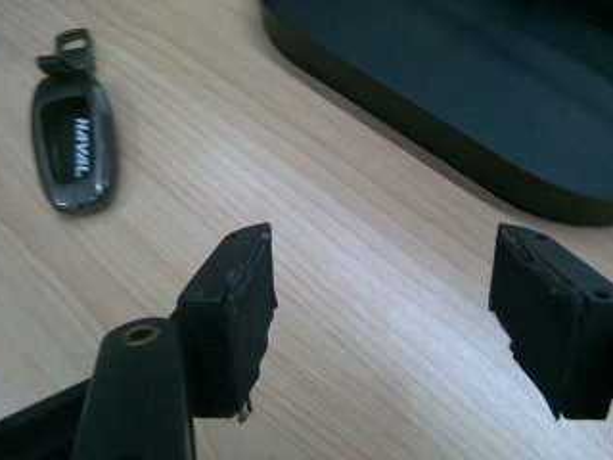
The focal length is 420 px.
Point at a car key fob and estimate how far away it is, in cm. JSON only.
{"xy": [73, 133], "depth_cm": 22.4}
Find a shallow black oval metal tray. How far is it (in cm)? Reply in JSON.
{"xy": [575, 98], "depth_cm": 24.6}
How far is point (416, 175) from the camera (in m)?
0.227
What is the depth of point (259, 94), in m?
0.250
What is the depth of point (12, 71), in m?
0.258
